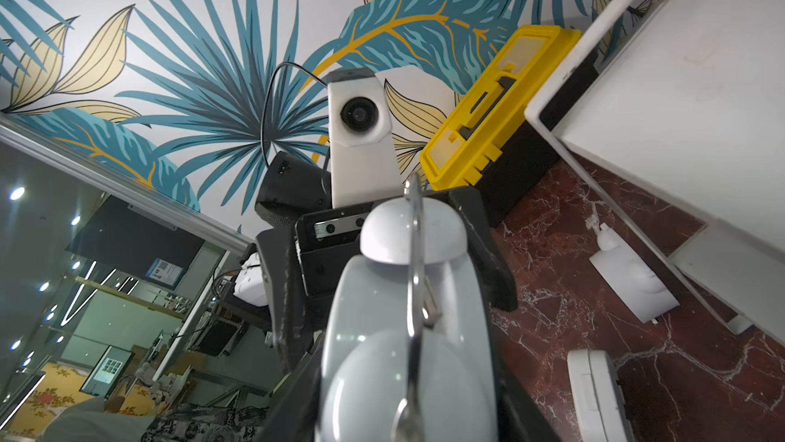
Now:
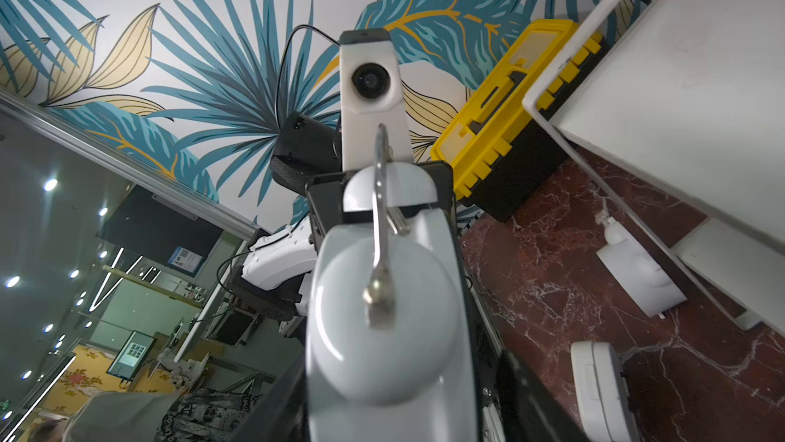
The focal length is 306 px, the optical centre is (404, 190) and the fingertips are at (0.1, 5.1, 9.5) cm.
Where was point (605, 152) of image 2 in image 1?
[616, 166]
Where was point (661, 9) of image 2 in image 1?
[664, 19]
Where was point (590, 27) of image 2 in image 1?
[594, 37]
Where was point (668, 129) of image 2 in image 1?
[685, 144]
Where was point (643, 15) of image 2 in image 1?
[645, 25]
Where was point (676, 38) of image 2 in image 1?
[684, 49]
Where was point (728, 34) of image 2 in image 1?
[742, 46]
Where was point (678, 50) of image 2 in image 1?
[687, 61]
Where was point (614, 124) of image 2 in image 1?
[622, 136]
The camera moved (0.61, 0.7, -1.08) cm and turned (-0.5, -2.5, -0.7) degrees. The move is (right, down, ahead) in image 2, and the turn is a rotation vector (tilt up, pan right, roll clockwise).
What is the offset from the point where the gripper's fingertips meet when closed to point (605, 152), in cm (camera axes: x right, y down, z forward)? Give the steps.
Same point in image 1: (616, 166)
Lens distortion: small
Without the rotation = (616, 166) rotated by (0.5, 2.5, 0.7) degrees = (637, 165)
Parallax in x = 637 − 605 = 32 px
Pixels from centre = 637 − 404 = 233 px
Depth = (focal length × move right − pixels from centre × move ahead) ÷ parallax = (306 × 0.61 − 233 × (-1.08)) ÷ 32 = (186.66 − (-251.64)) ÷ 32 = 438.3 ÷ 32 = 13.7 cm
Right of the camera = (x − centre x) × depth ÷ focal length = (605 − 404) × 13.7 ÷ 306 = 9.0 cm
Down from the camera = (y − centre y) × depth ÷ focal length = (152 − 190) × 13.7 ÷ 306 = -1.7 cm
From the fingertips = (right, down, depth) − fingertips = (9.0, -1.7, 13.7) − (0.1, 5.1, 9.5) = (8.9, -6.8, 4.2) cm
Would the fingertips close on that exact spot? no
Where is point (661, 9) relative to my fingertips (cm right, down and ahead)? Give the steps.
Same point in image 1: (664, 19)
Lens distortion: small
Without the rotation = (664, 19) rotated by (0.5, 2.5, 0.7) degrees = (692, 12)
Parallax in x = 692 − 661 = 31 px
Pixels from centre = 692 − 404 = 288 px
Depth = (focal length × move right − pixels from centre × move ahead) ÷ parallax = (306 × 0.61 − 288 × (-1.08)) ÷ 31 = (186.66 − (-311.04)) ÷ 31 = 497.7 ÷ 31 = 16.1 cm
Right of the camera ≈ 13.6 cm
Down from the camera ≈ -8.9 cm
From the fingertips = (right, down, depth) − fingertips = (13.6, -8.9, 16.1) − (0.1, 5.1, 9.5) = (13.5, -14.0, 6.6) cm
Would the fingertips close on that exact spot? no
